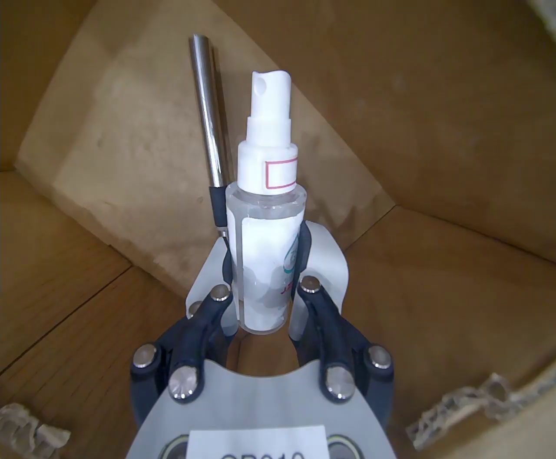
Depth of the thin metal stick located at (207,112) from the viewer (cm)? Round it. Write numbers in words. Fifteen centimetres.
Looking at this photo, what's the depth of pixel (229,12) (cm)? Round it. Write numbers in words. Fourteen centimetres.
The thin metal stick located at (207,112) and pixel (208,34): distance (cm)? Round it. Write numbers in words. Six centimetres.
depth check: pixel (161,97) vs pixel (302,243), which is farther Pixel (161,97).
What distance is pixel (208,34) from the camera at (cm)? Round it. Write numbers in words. Fifteen centimetres.
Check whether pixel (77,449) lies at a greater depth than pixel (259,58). No.
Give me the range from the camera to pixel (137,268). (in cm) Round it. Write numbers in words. Twenty-two centimetres.
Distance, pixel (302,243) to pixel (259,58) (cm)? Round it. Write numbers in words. Fourteen centimetres.
